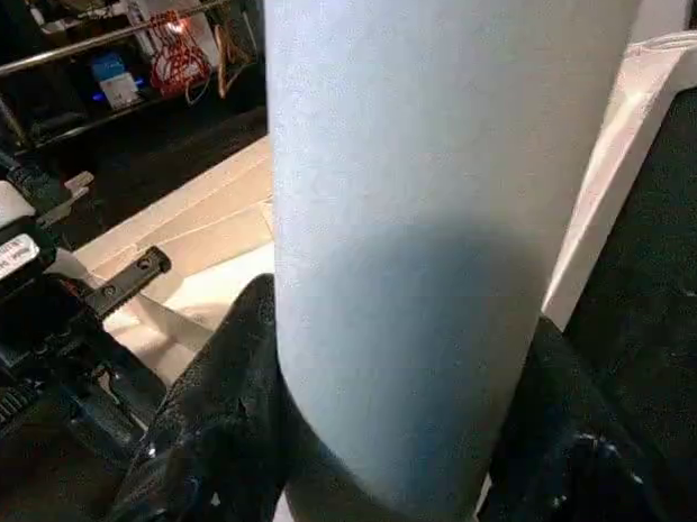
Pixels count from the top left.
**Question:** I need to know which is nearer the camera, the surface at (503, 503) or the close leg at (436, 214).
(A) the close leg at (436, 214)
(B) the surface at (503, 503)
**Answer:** A

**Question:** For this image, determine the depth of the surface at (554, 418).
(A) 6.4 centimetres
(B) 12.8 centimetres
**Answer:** A

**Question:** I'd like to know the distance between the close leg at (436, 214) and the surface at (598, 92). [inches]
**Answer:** 0.8 inches

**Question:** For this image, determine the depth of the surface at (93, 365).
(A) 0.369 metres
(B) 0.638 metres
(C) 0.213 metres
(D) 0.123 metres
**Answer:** C

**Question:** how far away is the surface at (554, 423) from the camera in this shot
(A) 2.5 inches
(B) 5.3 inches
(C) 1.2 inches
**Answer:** A

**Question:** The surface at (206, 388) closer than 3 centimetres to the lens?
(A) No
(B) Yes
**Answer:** A

